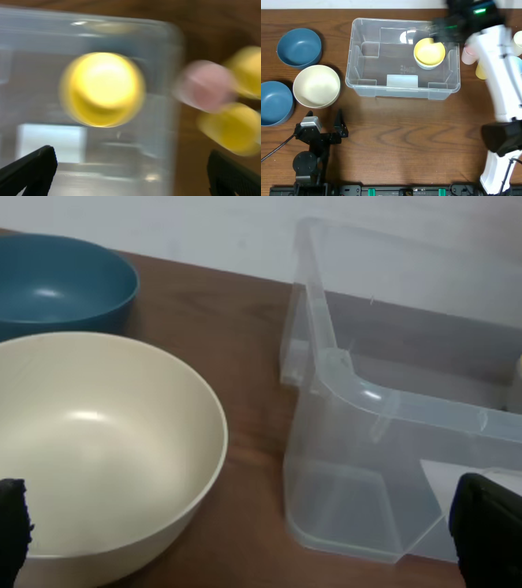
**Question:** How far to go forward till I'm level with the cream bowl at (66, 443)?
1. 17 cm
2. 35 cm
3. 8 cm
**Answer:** 1

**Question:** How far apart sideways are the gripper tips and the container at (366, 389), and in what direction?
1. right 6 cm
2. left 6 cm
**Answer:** 1

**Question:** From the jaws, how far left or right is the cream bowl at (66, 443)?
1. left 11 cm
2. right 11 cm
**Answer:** 1

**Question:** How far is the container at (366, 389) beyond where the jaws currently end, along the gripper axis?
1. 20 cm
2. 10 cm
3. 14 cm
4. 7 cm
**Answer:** 2

